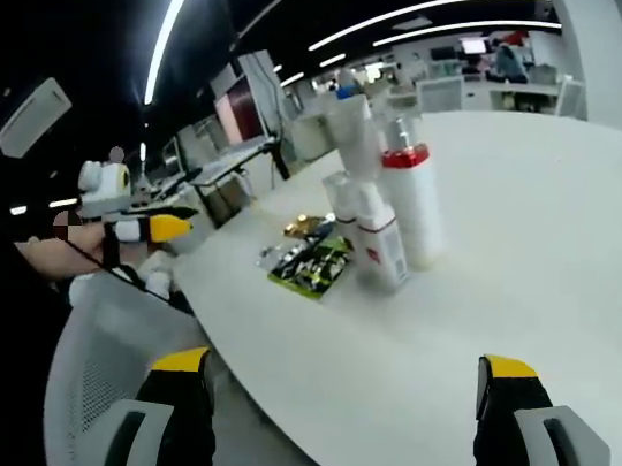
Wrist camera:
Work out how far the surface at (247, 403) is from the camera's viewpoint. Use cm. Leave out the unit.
19.3

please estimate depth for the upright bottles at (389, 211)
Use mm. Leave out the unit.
196

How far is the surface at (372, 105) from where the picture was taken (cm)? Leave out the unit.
245.3

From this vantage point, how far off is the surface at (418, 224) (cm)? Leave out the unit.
21.4

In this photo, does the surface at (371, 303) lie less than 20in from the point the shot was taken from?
Yes.

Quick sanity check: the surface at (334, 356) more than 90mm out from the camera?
Yes.

